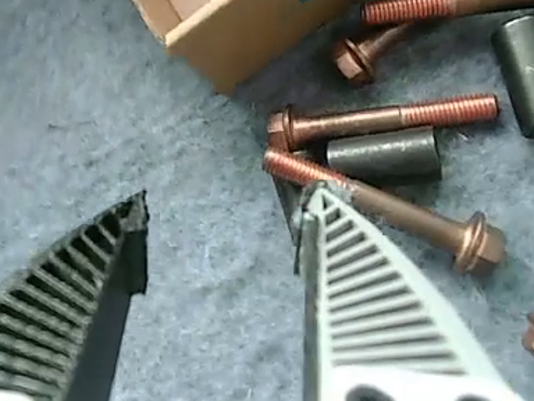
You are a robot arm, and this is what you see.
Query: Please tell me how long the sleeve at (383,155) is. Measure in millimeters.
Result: 34 millimeters.
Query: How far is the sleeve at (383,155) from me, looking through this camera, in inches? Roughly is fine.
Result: 8 inches.
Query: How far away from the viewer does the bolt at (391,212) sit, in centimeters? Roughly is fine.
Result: 20 centimeters.
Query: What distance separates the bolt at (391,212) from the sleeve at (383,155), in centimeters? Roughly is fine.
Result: 2 centimeters.
